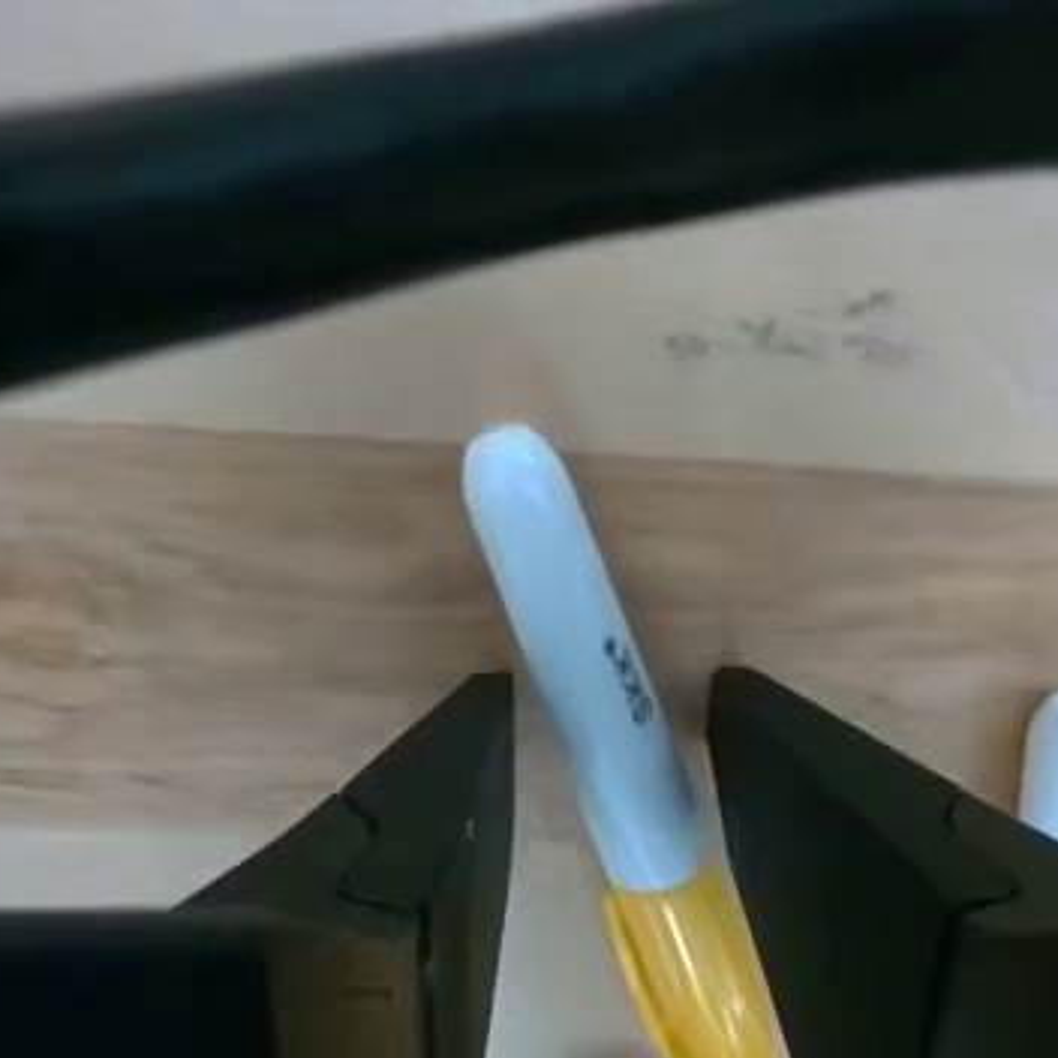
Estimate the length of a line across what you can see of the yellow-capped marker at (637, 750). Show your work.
Physical size ~ 1.1 cm
Edges: (574, 775), (672, 738)
Size in pixels = sqrt((672 - 574)**2 + (775 - 738)**2) = 105 px
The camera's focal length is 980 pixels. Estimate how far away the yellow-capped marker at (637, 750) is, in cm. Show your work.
Depth = focal length * physical size / size in pixels = 980 * 1.1 / 105 = 10.3 cm
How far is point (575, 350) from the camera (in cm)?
9.5
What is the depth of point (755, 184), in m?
0.09
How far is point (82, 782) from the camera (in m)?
0.11
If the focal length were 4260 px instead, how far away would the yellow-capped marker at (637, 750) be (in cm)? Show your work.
Depth = focal length * physical size / size in pixels = 4260 * 1.1 / 105 = 44.6 cm
